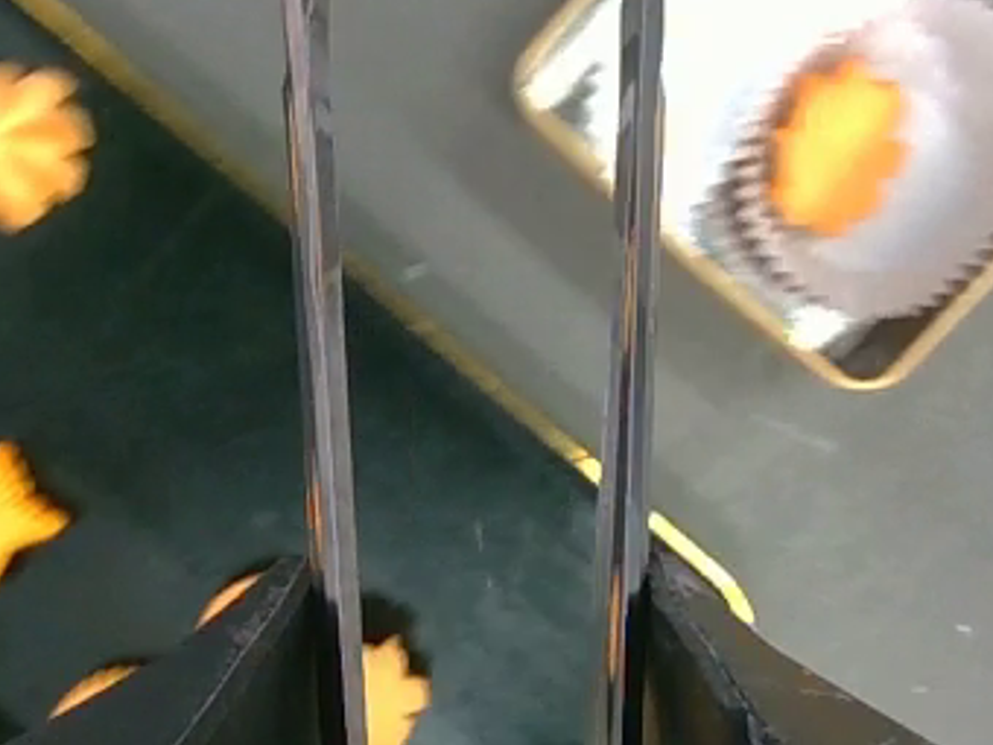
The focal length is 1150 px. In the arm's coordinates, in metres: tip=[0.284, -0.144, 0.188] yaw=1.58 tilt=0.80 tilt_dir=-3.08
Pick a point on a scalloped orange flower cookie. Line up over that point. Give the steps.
Scalloped orange flower cookie: pixel (10, 141)
Where the gripper would land: (516, 460)
Gap right in the picture ≈ -0.135 m
Gap up in the picture ≈ 0.087 m
Picture right, in the arm's axes = (cos(yaw), sin(yaw)) = (cos(1.58), sin(1.58)) = (-0.009, 1.000)
Picture up, in the arm's axes = (-sin(yaw), cos(yaw)) = (-1.000, -0.009)
Move = gap right × picture right + gap up × picture up = -0.135 × (-0.009, 1.000) + 0.087 × (-1.000, -0.009) = (-0.086, -0.136) m
Target = tip + move = (0.284, -0.144) + (-0.086, -0.136) = (0.198, -0.280) m
Length of the move = √((-0.086)² + (-0.136)²) = 0.161 m
Lined up to begin with (within 0.02 m)? 0.161 ≥ 0.02, so no
